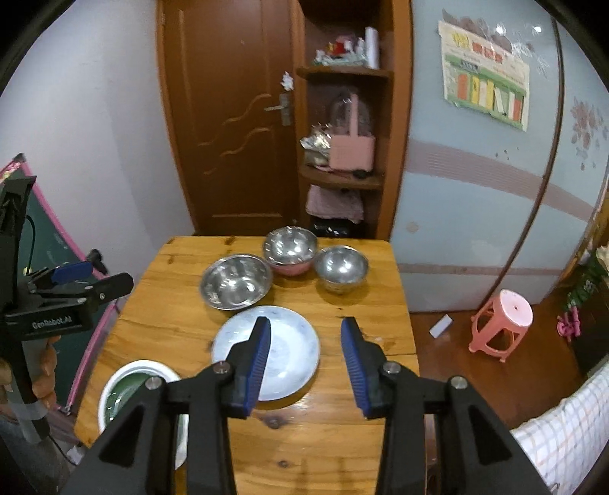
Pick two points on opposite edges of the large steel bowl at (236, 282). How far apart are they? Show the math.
Real span ≈ 15.2 cm
Opposite edges: (201, 296), (270, 268)
Span in pixels = √((270 - 201)² + (296 - 268)²) = 74 px
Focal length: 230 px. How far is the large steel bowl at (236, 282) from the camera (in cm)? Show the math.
Depth = focal length · real span / span in pixels = 230 · 15.2 / 74 = 47.2 cm
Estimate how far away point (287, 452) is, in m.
0.254
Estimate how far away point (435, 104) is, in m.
0.515
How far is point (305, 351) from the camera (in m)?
0.372
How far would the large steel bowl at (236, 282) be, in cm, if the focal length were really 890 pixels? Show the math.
Depth = focal length · real span / span in pixels = 890 · 15.2 / 74 = 182.8 cm
